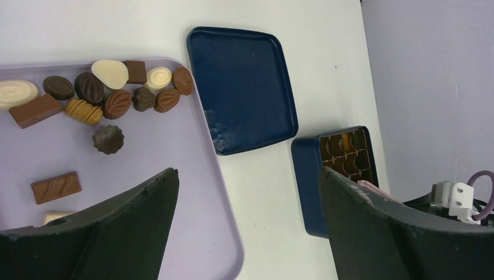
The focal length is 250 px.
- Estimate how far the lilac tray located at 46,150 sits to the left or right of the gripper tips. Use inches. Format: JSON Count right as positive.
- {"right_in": -7.6}
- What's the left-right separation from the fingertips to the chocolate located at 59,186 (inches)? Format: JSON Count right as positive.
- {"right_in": -6.9}
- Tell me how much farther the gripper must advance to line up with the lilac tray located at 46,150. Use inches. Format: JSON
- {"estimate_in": 2.6}
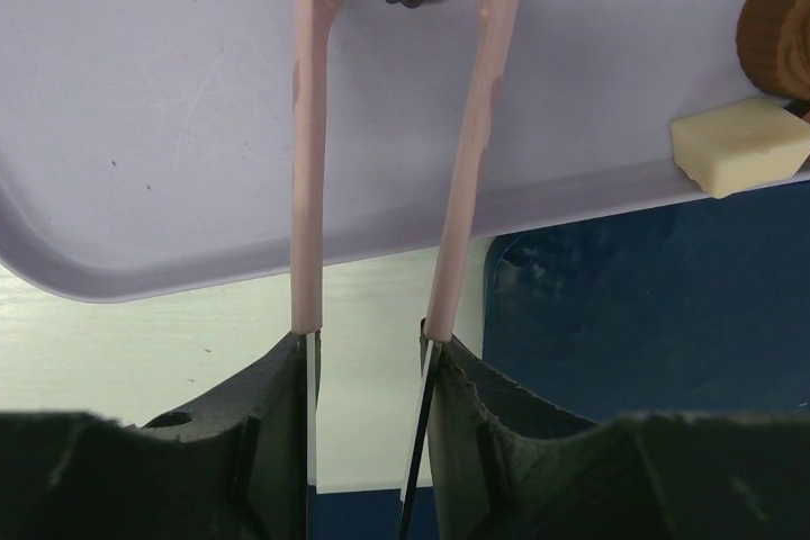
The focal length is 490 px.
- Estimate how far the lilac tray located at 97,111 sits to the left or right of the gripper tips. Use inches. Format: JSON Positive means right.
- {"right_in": -3.2}
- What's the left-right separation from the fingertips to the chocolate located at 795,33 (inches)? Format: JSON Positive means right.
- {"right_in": 4.3}
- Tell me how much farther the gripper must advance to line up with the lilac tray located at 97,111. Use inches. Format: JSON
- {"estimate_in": 1.9}
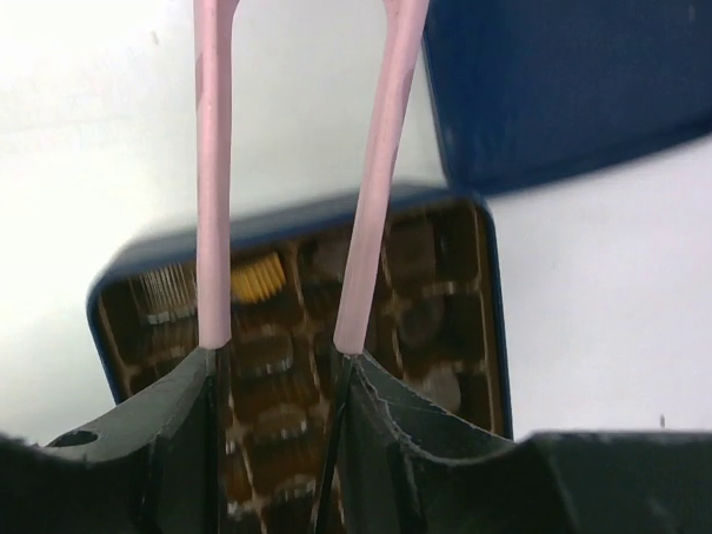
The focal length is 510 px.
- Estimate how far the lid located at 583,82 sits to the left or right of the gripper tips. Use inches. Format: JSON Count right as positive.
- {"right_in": 6.4}
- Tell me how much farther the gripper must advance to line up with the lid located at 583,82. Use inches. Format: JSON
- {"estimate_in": 6.9}
